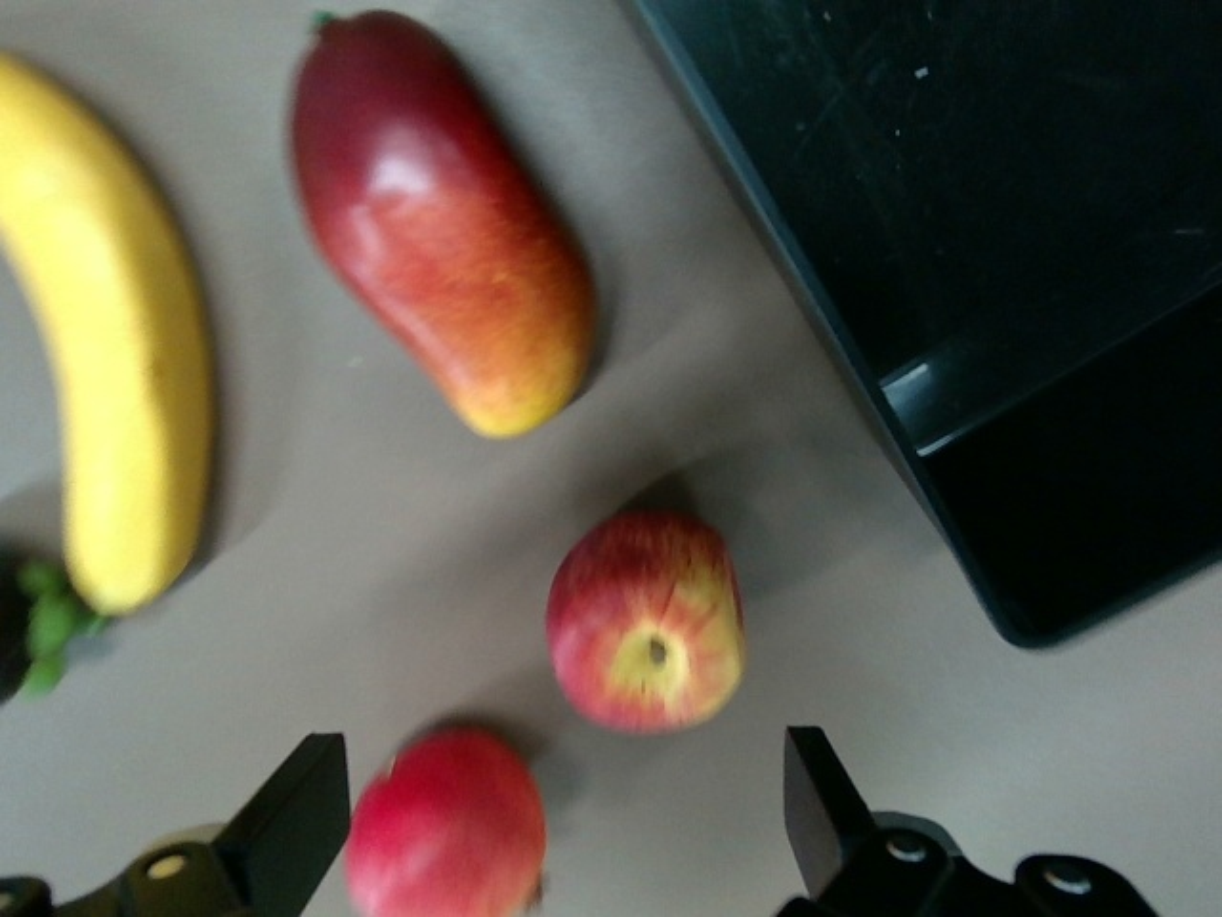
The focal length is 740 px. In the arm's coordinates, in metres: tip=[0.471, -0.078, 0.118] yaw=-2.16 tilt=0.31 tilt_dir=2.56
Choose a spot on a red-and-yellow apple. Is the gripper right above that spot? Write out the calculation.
Red-and-yellow apple: at (646, 621)
Spot straight below the gripper: (583, 554)
Error right in the image ≈ 0.020 m
Error up in the image ≈ -0.013 m
Image right, in the arm's axes = (cos(yaw), sin(yaw)) = (cos(-2.16), sin(-2.16)) = (-0.556, -0.831)
Image up, in the arm's axes = (-sin(yaw), cos(yaw)) = (0.831, -0.556)
Move = error right × image right + error up × image up = 0.020 × (-0.556, -0.831) + (-0.013) × (0.831, -0.556) = (-0.022, -0.009) m
New position = tip + move = (0.471, -0.078) + (-0.022, -0.009) = (0.449, -0.087) m
Distance to move = √((-0.022)² + (-0.009)²) = 0.024 m
Lined up (within 0.02 m)? 0.024 ≥ 0.02, so no
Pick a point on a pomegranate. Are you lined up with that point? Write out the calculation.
Pomegranate: at (445, 849)
Spot straight below the gripper: (583, 554)
Error right in the image ≈ -0.053 m
Error up in the image ≈ -0.109 m
Image right, in the arm's axes = (cos(yaw), sin(yaw)) = (cos(-2.16), sin(-2.16)) = (-0.556, -0.831)
Image up, in the arm's axes = (-sin(yaw), cos(yaw)) = (0.831, -0.556)
Move = error right × image right + error up × image up = -0.053 × (-0.556, -0.831) + (-0.109) × (0.831, -0.556) = (-0.061, 0.105) m
New position = tip + move = (0.471, -0.078) + (-0.061, 0.105) = (0.410, 0.027) m
Distance to move = √((-0.061)² + 0.105²) = 0.121 m
Lined up (within 0.02 m)? 0.121 ≥ 0.02, so no
